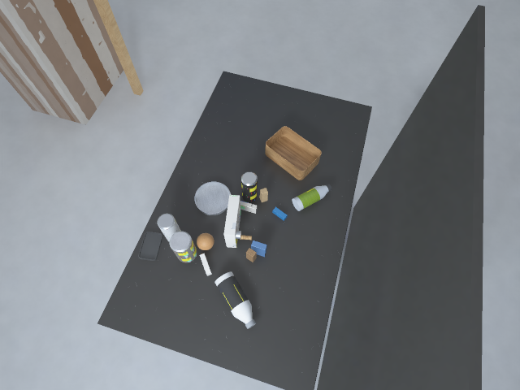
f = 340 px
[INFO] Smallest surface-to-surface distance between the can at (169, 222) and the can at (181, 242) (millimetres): 17
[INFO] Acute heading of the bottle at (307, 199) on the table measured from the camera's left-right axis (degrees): 30
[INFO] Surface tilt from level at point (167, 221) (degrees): 2
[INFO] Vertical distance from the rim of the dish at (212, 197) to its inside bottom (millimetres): 16
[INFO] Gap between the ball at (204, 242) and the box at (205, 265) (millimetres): 10
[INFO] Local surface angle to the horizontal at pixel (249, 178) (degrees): 0
